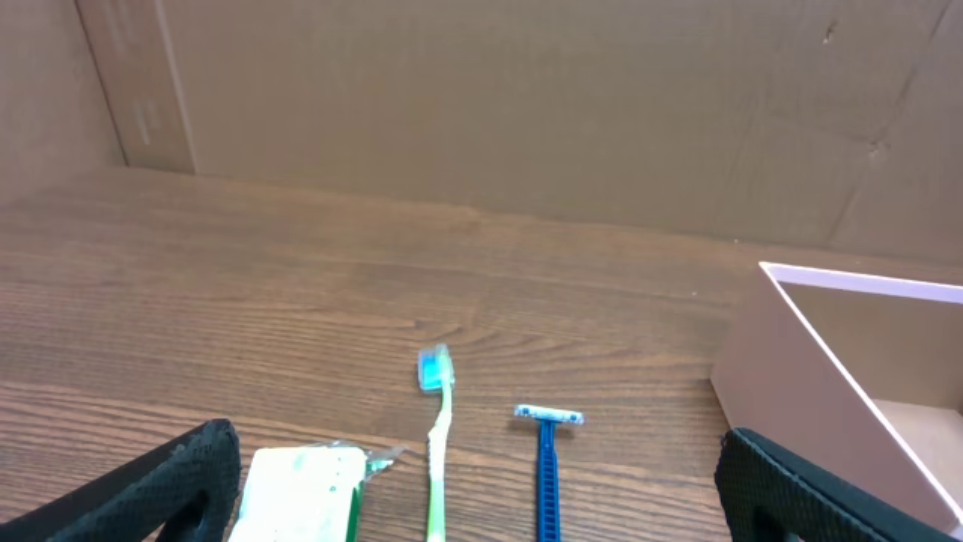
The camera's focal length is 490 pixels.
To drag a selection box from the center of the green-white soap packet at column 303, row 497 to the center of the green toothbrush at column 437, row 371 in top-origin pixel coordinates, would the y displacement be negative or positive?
negative

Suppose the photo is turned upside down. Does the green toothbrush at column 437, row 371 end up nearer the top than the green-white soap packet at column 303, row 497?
no

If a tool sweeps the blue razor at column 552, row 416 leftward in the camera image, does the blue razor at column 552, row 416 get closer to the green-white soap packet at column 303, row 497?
yes

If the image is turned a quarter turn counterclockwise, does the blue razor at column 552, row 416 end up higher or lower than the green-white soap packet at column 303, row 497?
higher

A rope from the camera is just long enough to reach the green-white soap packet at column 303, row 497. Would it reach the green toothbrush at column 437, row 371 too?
no

